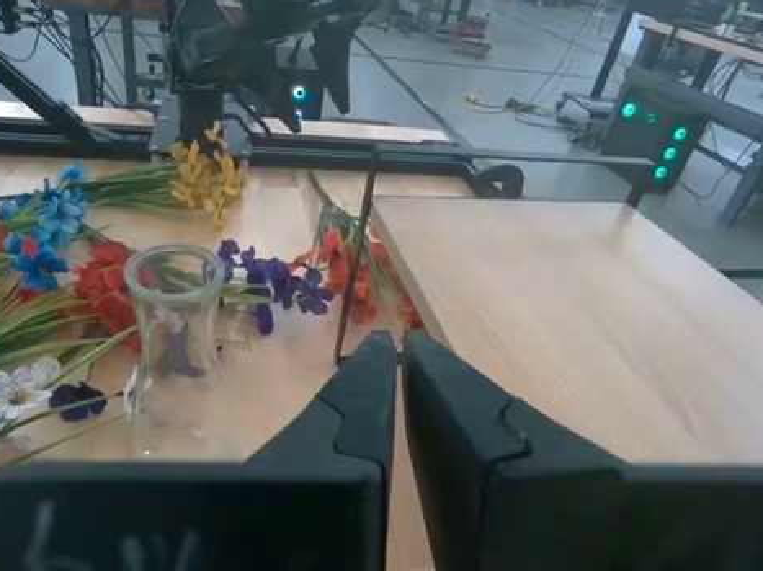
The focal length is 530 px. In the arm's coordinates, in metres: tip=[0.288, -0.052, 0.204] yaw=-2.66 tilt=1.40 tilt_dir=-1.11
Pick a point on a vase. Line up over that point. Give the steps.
Vase: at (175, 413)
Going straight down, the gripper lands at: (350, 552)
Offset right in the picture ≈ -0.098 m
Offset up in the picture ≈ 0.172 m
Picture right, in the arm's axes = (cos(yaw), sin(yaw)) = (cos(-2.66), sin(-2.66)) = (-0.886, -0.463)
Picture up, in the arm's axes = (-sin(yaw), cos(yaw)) = (0.463, -0.886)
Move = offset right × picture right + offset up × picture up = -0.098 × (-0.886, -0.463) + 0.172 × (0.463, -0.886) = (0.166, -0.107) m
Goal = tip + move = (0.288, -0.052) + (0.166, -0.107) = (0.454, -0.159) m
Distance to move = √(0.166² + (-0.107)²) = 0.197 m
Lined up to begin with (within 0.02 m)? 0.197 ≥ 0.02, so no
